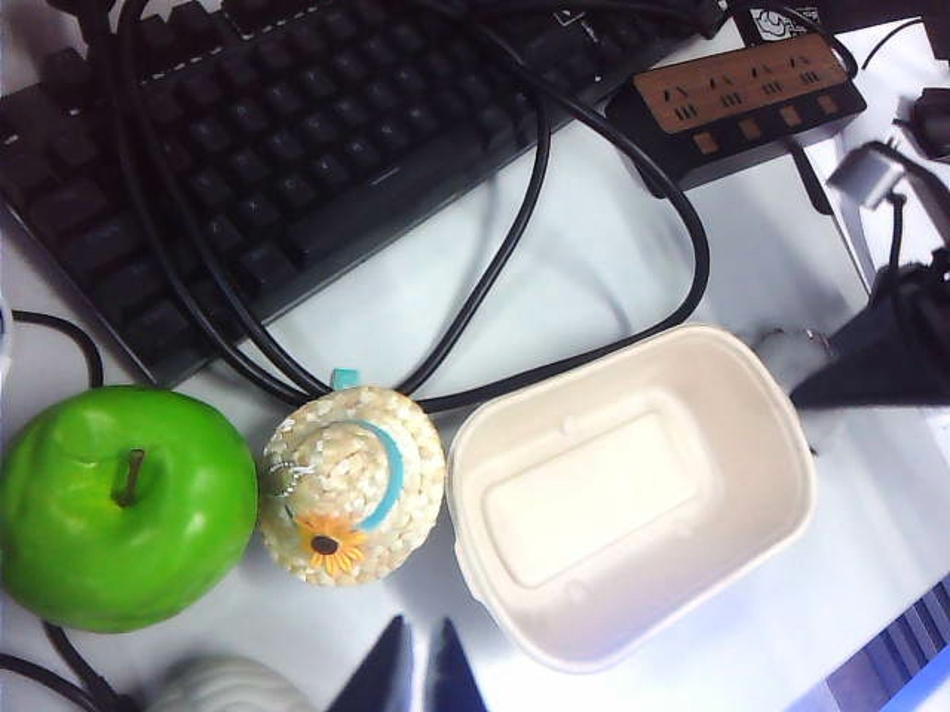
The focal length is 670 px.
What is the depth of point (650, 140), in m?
0.410
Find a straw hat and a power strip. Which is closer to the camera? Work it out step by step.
Straw hat: at (352, 482), depth ≈ 23.2 cm
Power strip: at (744, 88), depth ≈ 44.3 cm
Comparison: 23.2 < 44.3
Answer: straw hat
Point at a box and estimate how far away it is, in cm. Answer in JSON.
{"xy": [594, 497], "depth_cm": 33.6}
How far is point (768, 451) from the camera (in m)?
0.351
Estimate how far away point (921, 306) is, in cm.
31.9
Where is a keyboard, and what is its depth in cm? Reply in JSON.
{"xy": [296, 134], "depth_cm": 30.3}
